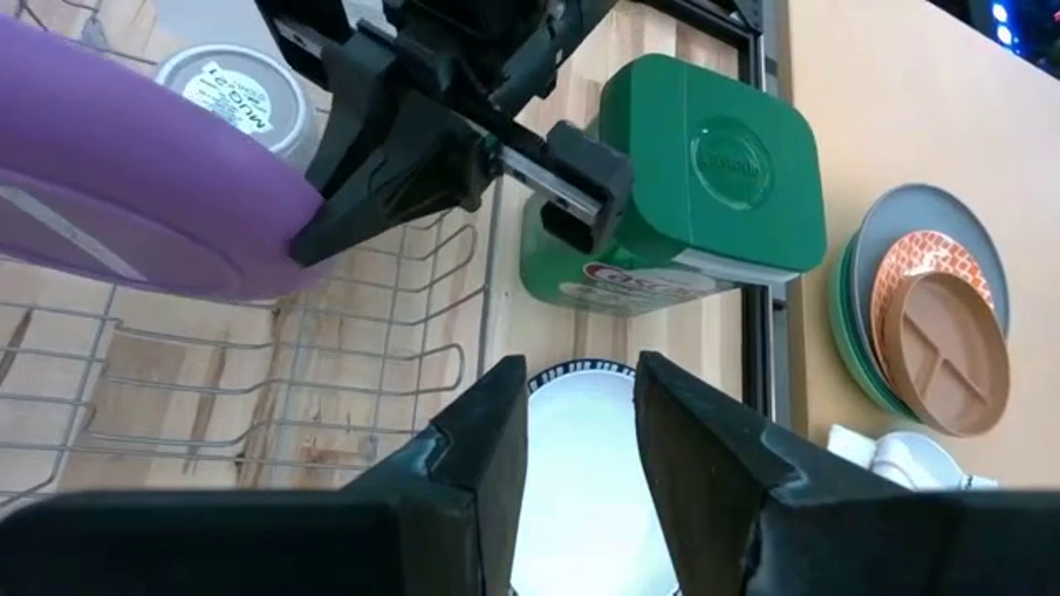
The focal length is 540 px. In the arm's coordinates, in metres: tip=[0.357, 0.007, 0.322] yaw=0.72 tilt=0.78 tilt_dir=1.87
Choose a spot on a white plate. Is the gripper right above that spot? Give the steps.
White plate: at (580, 439)
Going straight down, the gripper lands at: (378, 458)
Gap right in the picture ≈ 0.170 m
Gap up in the picture ≈ 0.019 m
Picture right, in the arm's axes = (cos(yaw), sin(yaw)) = (cos(0.72), sin(0.72)) = (0.752, 0.659)
Picture up, in the arm's axes = (-sin(yaw), cos(yaw)) = (-0.659, 0.752)
Move = gap right · picture right + gap up · picture up = 0.170 · (0.752, 0.659) + 0.019 · (-0.659, 0.752) = (0.115, 0.126) m
Goal = tip + move = (0.357, 0.007) + (0.115, 0.126) = (0.472, 0.133) m
Distance to move = √(0.115² + 0.126²) = 0.171 m
Lined up (within 0.02 m)? 0.171 ≥ 0.02, so no
